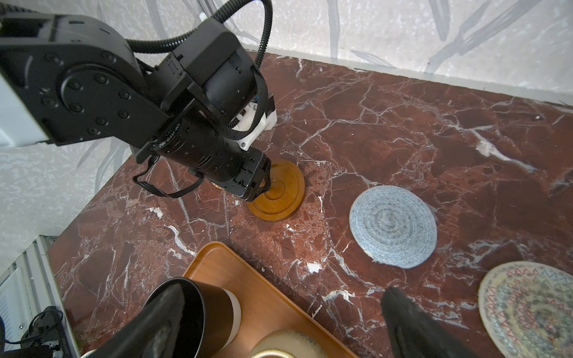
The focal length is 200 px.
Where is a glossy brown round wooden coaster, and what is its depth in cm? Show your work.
Position in the image: (275, 204)
Opposite edges: (264, 219), (297, 167)
Size in pixels = sqrt((297 - 264)^2 + (219 - 167)^2) = 62 px
Physical size: about 10.3 cm
Distance = focal length * physical size / size in pixels = 200 * 10.3 / 62 = 33.2 cm
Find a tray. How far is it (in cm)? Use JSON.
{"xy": [218, 267], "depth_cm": 33.0}
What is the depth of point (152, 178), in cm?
47.9
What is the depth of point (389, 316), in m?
0.086
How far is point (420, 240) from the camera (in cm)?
26.0
